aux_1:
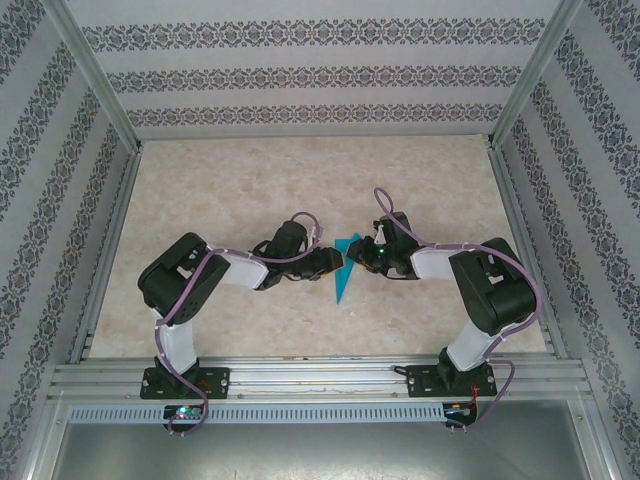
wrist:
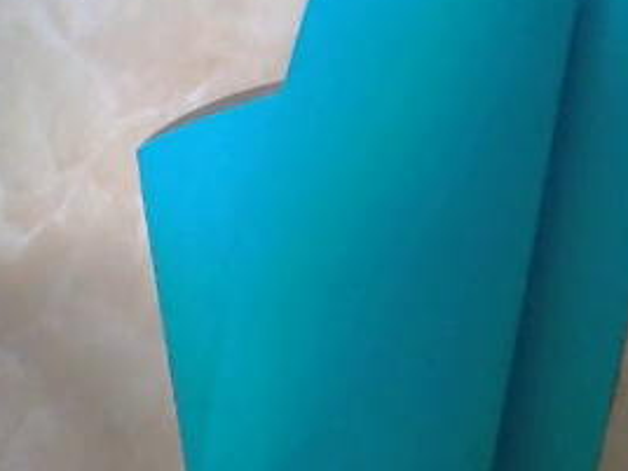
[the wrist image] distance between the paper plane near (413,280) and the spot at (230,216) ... 30 millimetres
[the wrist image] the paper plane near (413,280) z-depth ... 77 millimetres
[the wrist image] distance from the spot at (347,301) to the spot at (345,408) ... 10 millimetres
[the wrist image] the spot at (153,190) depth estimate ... 118 millimetres
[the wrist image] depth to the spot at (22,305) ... 160 millimetres
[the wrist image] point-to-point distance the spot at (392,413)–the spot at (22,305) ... 98 millimetres
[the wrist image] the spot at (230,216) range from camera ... 102 millimetres
